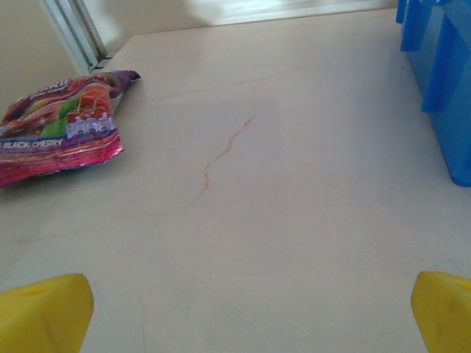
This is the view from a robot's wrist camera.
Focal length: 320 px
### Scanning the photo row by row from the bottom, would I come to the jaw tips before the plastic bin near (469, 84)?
yes

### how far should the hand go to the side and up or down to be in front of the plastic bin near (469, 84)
0.114 m to the right, then 0.041 m up

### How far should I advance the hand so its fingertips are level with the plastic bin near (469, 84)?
0.098 m

